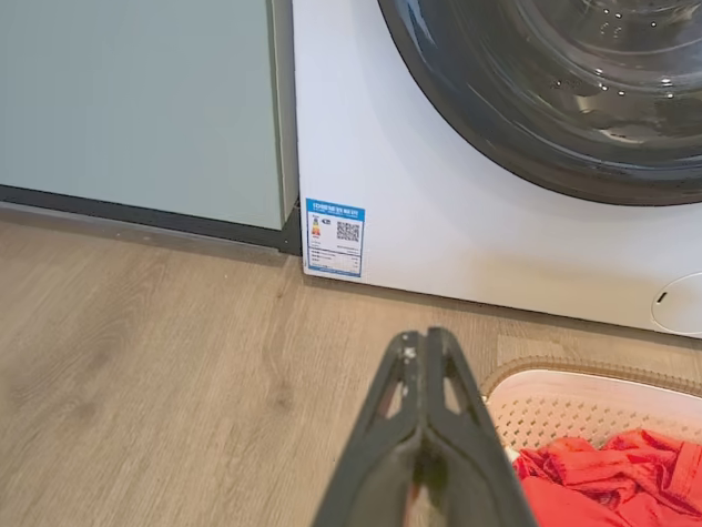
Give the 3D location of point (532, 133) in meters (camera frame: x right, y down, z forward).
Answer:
(0.164, -0.119, 0.478)

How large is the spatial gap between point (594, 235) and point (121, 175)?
546 mm

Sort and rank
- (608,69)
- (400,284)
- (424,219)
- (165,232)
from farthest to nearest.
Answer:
(165,232), (400,284), (424,219), (608,69)

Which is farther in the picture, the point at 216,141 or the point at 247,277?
the point at 247,277

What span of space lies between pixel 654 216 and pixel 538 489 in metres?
0.30

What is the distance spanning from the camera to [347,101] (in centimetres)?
53.3

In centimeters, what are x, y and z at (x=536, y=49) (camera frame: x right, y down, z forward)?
(16.0, -18.7, 45.8)

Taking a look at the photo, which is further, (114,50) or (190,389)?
(190,389)

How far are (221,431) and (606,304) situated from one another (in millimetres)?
468

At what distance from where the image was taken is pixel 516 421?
1.683ft

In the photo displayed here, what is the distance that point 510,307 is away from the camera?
713 mm

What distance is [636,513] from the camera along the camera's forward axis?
1.462 feet

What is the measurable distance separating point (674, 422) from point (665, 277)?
194mm

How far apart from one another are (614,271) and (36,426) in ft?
2.10

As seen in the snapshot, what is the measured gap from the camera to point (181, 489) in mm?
544

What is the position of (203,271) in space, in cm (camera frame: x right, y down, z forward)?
(-19.2, 1.0, 76.3)

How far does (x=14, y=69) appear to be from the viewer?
0.60m

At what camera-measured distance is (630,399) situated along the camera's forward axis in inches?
18.46

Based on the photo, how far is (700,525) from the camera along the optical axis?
436 millimetres

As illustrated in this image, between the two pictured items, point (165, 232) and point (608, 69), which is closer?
point (608, 69)

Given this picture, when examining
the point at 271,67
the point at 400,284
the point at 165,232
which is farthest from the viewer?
the point at 165,232

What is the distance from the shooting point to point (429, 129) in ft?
1.74

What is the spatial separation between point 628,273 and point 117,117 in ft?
1.94
